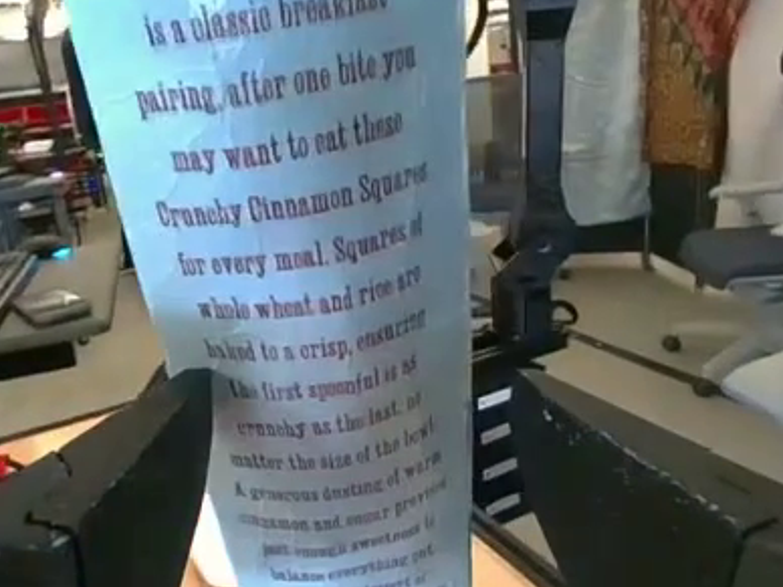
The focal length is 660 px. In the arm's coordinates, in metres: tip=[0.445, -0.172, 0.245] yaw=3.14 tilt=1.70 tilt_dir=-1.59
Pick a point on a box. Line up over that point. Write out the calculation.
Box: pixel (329, 517)
Spot straight below the gripper: (365, 396)
Gap right in the picture ≈ -0.009 m
Gap up in the picture ≈ 0.008 m (as if seen from straight overhead; perspective puts the point's pixel below the landing spot)
Picture right, in the arm's axes = (cos(yaw), sin(yaw)) = (cos(3.14), sin(3.14)) = (-1.000, 0.002)
Picture up, in the arm's axes = (-sin(yaw), cos(yaw)) = (-0.002, -1.000)
Move = gap right × picture right + gap up × picture up = -0.009 × (-1.000, 0.002) + 0.008 × (-0.002, -1.000) = (0.009, -0.008) m
New position = tip + move = (0.445, -0.172) + (0.009, -0.008) = (0.454, -0.180) m
Distance to move = √(0.009² + (-0.008)²) = 0.012 m
Lined up before the move (within 0.02 m)? 0.012 < 0.02, so yes
